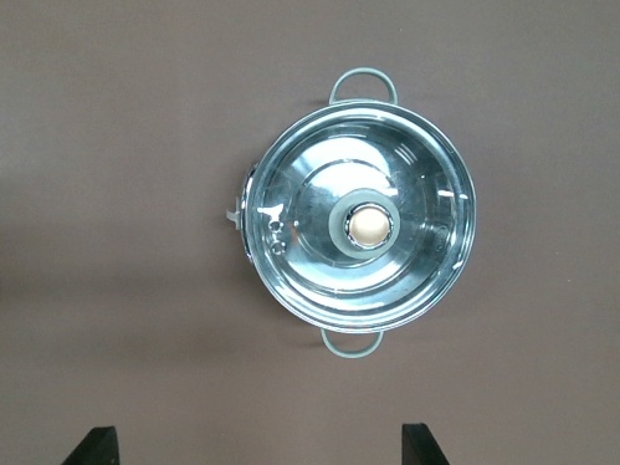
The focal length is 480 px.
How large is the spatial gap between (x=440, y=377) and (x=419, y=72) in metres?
0.411

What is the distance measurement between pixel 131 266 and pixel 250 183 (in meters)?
0.225

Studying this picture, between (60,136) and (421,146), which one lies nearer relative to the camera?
(421,146)

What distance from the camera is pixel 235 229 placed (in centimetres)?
63.4

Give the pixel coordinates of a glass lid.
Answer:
(364, 224)

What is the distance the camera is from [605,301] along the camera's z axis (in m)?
0.674

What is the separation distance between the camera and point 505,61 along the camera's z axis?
2.073 feet

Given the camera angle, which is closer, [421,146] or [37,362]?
[421,146]

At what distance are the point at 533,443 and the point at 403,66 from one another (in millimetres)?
561

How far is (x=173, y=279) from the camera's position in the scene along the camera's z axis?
0.635m

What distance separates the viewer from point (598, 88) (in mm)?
642

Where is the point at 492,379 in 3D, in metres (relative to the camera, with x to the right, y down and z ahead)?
(0.258, 0.209, 0.676)

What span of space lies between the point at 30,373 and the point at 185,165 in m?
0.360

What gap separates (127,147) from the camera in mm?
614

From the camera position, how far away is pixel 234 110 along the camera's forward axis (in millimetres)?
618

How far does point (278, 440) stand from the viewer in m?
0.668

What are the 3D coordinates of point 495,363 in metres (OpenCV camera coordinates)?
(0.260, 0.185, 0.674)

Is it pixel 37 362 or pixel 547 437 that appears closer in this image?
pixel 37 362
